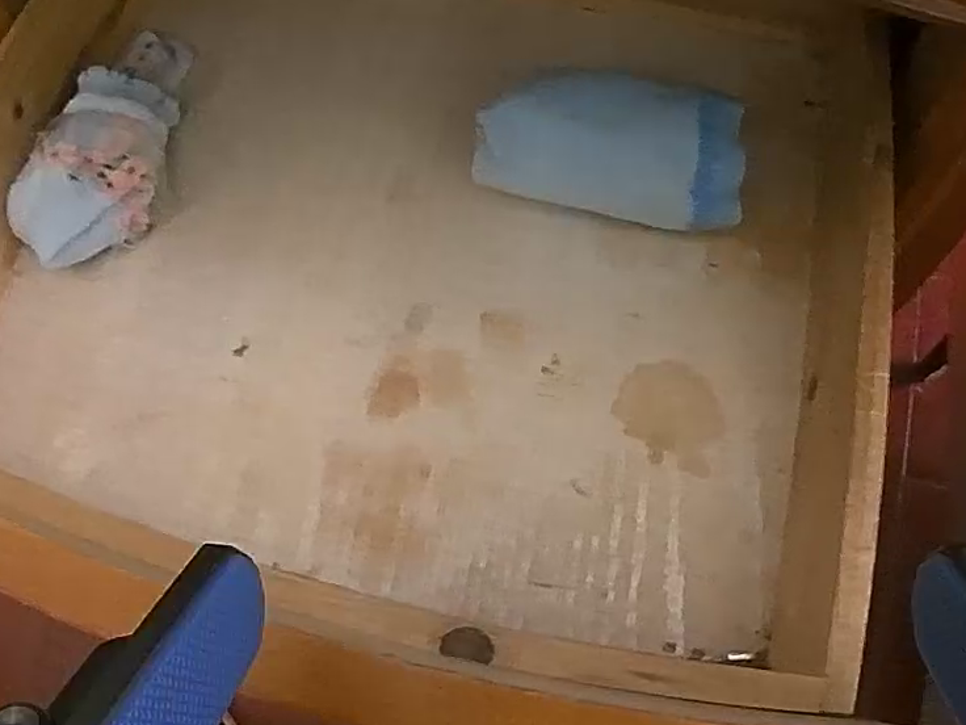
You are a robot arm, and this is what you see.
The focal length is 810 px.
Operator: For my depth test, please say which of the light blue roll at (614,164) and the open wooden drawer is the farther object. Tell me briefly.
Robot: That's the light blue roll.
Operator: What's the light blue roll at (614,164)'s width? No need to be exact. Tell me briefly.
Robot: 5 cm or so.
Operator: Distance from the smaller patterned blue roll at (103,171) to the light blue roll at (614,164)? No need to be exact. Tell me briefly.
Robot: It comes to 20 cm.
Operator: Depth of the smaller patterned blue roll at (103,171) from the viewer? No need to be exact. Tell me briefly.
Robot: About 27 cm from the camera.
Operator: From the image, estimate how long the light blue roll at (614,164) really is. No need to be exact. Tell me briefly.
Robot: That's around 10 cm.
